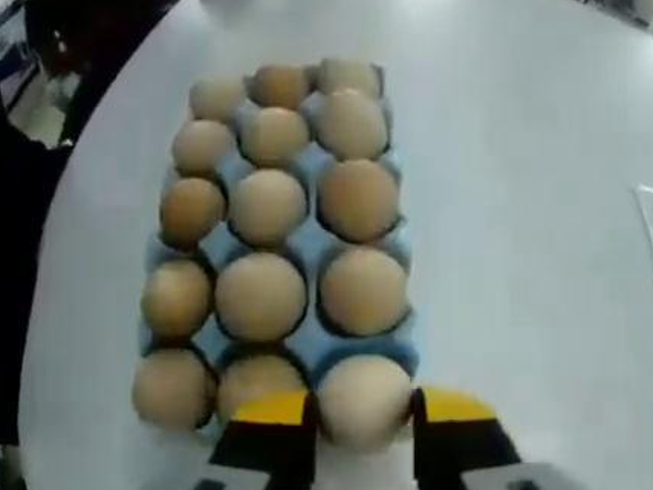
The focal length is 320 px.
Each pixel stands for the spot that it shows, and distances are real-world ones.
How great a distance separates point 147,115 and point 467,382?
34.0 centimetres

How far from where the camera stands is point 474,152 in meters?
0.204

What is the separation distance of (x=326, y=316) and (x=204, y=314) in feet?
0.193

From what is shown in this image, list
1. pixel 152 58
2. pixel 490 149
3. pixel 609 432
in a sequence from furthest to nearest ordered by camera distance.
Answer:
pixel 152 58
pixel 490 149
pixel 609 432

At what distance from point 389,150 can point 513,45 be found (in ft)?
0.822

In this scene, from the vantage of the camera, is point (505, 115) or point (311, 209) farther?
point (505, 115)

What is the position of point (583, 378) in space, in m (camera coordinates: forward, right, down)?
(0.135, 0.152, 0.083)

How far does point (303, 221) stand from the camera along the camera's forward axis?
154mm

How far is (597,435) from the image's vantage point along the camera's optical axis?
118mm

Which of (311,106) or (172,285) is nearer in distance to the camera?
(172,285)

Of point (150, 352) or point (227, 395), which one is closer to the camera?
point (227, 395)

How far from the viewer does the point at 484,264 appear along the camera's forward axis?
17.3cm

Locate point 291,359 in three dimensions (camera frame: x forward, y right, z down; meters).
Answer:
(0.135, -0.016, 0.050)

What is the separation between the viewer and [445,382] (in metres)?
0.150

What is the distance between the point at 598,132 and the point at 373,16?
10.48 inches

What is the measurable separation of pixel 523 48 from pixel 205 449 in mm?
436

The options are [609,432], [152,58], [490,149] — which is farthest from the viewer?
[152,58]

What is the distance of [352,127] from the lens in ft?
0.541

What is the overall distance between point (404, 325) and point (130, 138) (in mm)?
284

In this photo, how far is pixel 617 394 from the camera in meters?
0.125

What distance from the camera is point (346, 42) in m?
0.270

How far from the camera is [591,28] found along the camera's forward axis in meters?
0.285

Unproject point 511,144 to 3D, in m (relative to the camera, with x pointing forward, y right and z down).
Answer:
(0.204, 0.137, -0.076)
